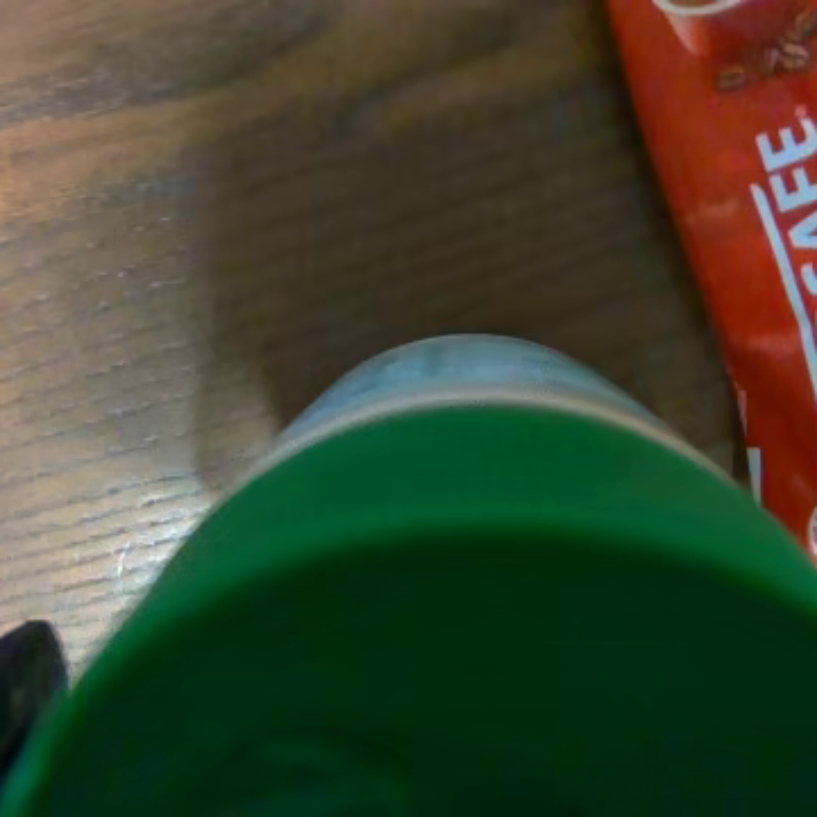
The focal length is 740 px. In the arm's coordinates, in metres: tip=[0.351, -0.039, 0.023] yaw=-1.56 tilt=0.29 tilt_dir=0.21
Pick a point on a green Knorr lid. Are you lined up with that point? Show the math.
Green Knorr lid: at (486, 620)
Going straight down, the gripper lands at: (404, 675)
Gap right in the image ≈ 0.008 m
Gap up in the image ≈ 0.020 m
Image right, in the arm's axes = (cos(yaw), sin(yaw)) = (cos(-1.56), sin(-1.56)) = (0.011, -1.000)
Image up, in the arm's axes = (-sin(yaw), cos(yaw)) = (1.000, 0.011)
Move = gap right · image right + gap up · image up = 0.008 · (0.011, -1.000) + 0.020 · (1.000, 0.011) = (0.020, -0.008) m
Goal = tip + move = (0.351, -0.039) + (0.020, -0.008) = (0.371, -0.047) m
Length of the move = √(0.020² + (-0.008)²) = 0.022 m
Lined up (within 0.02 m)? 0.022 ≥ 0.02, so no
